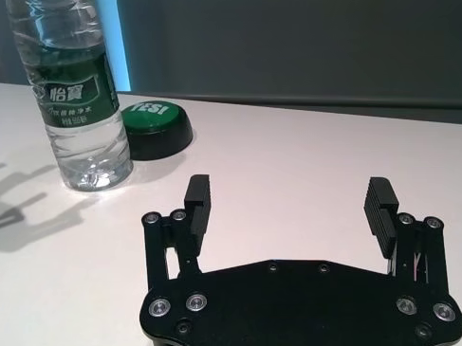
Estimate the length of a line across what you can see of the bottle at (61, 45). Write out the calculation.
Actual size ≈ 6.2 cm
Edges: (21, 57), (102, 34)
Apparent size = √((102 − 21)² + (57 − 34)²) = 84 px
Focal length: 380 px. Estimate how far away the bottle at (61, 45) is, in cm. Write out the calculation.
Distance from the camera = focal length × actual size / apparent size = 380 × 6.2 / 84 = 28.0 cm
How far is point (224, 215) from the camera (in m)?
0.314
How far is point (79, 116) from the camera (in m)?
0.305
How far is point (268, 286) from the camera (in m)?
0.106
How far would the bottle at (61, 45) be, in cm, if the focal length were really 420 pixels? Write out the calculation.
Distance from the camera = focal length × actual size / apparent size = 420 × 6.2 / 84 = 31.0 cm
